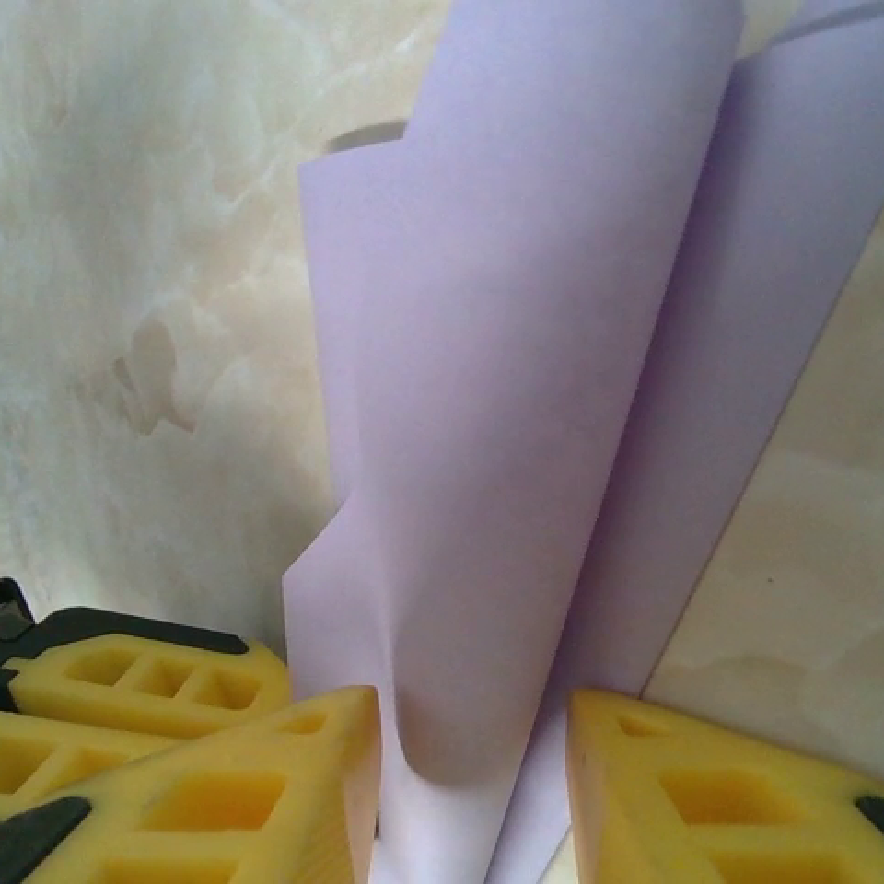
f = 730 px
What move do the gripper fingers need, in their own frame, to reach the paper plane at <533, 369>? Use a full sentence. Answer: I can touch the paper plane at <533, 369> with my fingertips by moving 0.5 cm right, 4.7 cm up and 0.2 cm forward.
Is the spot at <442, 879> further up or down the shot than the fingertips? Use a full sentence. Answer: The spot at <442, 879> is further down in the shot.
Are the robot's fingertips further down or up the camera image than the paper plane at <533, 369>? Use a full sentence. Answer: The robot's fingertips are further down in the camera image.
